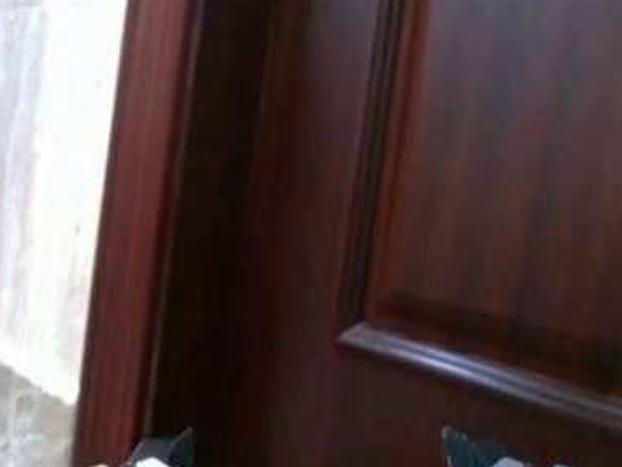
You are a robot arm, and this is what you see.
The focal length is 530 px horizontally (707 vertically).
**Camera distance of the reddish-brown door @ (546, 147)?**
417 mm.

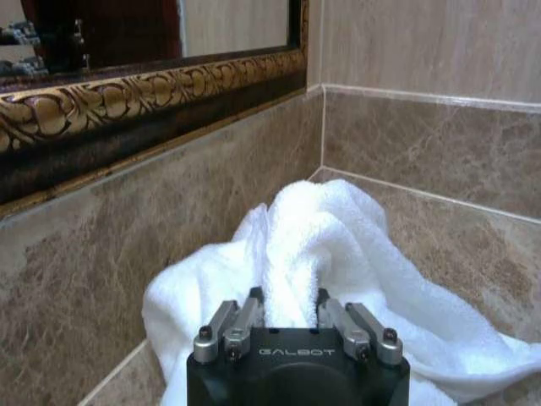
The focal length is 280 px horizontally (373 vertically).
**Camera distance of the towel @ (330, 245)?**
201 mm.

